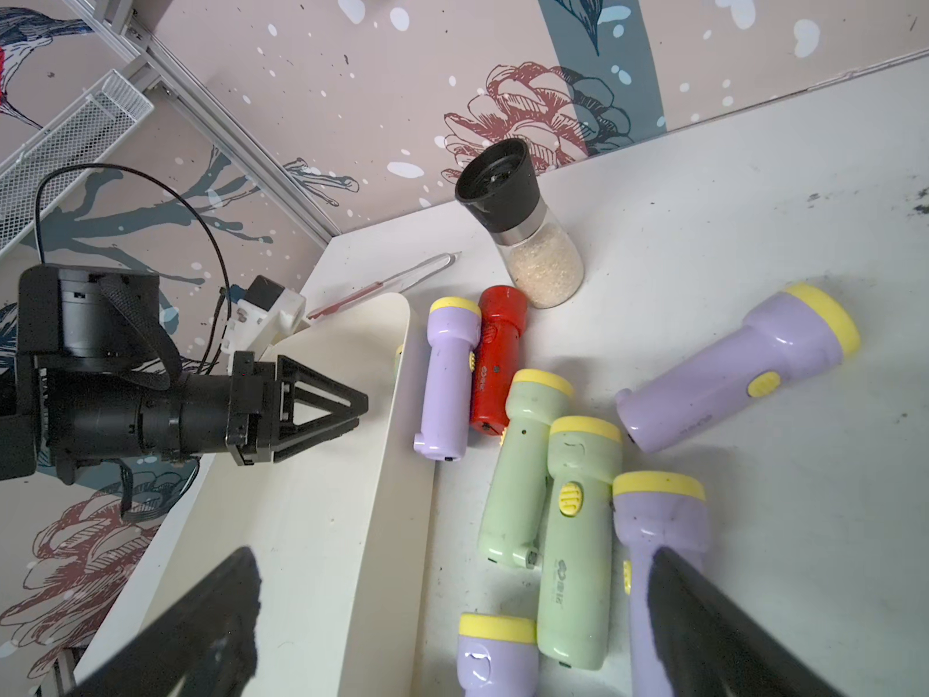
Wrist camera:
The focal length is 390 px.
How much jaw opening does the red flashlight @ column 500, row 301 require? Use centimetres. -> 3.7 centimetres
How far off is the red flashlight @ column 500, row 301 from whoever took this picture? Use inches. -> 13.7 inches
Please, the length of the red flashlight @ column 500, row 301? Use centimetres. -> 12.2 centimetres
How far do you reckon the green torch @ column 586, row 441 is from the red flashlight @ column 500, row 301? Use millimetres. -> 148 millimetres
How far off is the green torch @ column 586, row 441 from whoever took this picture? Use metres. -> 0.236 metres
